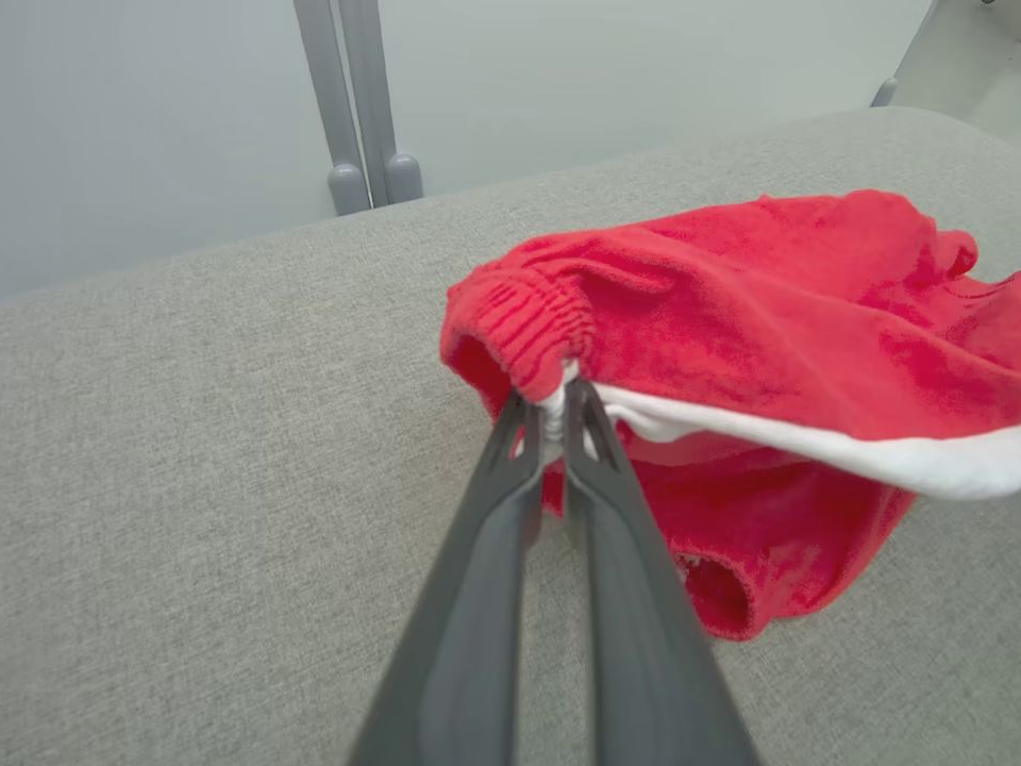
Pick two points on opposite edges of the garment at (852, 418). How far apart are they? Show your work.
Physical size ≈ 14.4 cm
Edge pixels: (814, 197), (876, 550)
Apparent size = √((876 − 814)² + (550 − 197)²) = 358 px
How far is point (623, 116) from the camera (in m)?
0.739
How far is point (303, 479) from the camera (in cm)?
20.4
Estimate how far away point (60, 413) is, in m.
0.218
